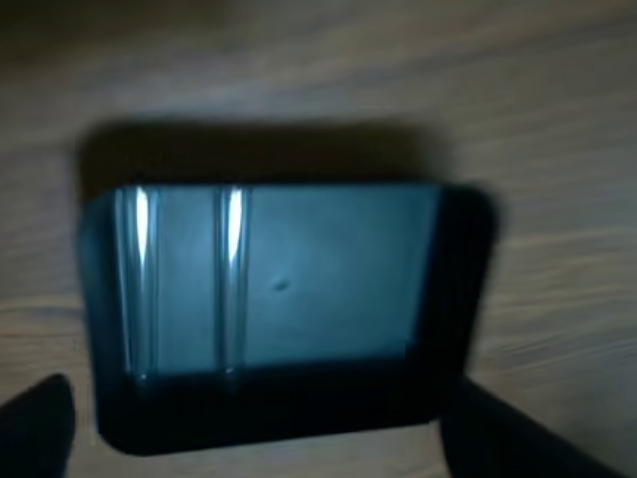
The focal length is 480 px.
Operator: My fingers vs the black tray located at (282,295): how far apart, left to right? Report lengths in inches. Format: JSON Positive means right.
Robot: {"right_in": 0.2}
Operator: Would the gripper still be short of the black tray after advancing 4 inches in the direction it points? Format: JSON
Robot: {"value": true}
